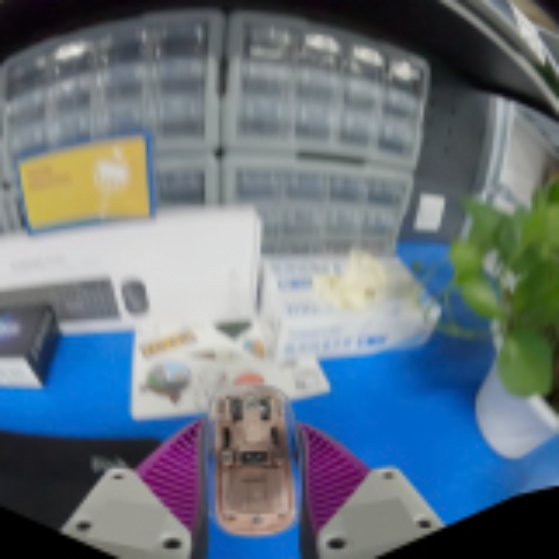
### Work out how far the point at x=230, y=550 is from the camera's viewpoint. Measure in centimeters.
15.9 centimeters

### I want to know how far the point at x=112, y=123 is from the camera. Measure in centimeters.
27.5 centimeters

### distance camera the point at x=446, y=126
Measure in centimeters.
54.3 centimeters

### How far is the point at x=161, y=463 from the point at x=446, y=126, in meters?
0.753 meters

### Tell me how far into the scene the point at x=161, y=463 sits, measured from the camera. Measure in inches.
3.8 inches

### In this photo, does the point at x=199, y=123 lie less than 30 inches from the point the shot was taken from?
yes

